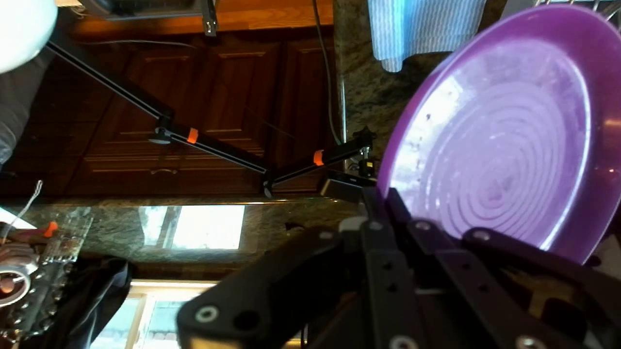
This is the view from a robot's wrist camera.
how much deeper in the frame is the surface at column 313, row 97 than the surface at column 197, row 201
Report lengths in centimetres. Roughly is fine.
about 21 cm
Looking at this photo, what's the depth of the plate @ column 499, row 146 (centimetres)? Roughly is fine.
about 19 cm
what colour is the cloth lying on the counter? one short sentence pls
The cloth is light blue with stripes.
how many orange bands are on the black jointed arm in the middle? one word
Two
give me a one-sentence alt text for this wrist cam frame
A black robot gripper holds up a round, shallow piece of dishware in a kitchen with dark wood cabinets and stone counters.
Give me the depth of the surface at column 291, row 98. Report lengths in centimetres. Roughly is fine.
about 132 cm
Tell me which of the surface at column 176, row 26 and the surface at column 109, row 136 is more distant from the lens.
the surface at column 176, row 26
